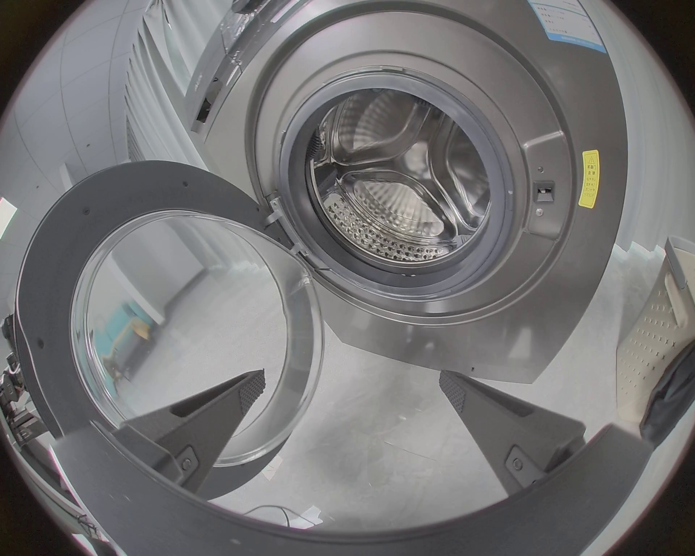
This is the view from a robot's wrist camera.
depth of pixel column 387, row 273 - 35.8 cm
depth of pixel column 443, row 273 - 26.6 cm
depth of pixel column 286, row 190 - 28.1 cm
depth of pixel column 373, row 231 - 54.6 cm
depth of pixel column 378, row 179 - 48.3 cm
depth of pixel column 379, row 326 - 43.2 cm
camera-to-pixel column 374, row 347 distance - 54.4 cm
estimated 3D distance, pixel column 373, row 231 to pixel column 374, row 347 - 34.6 cm
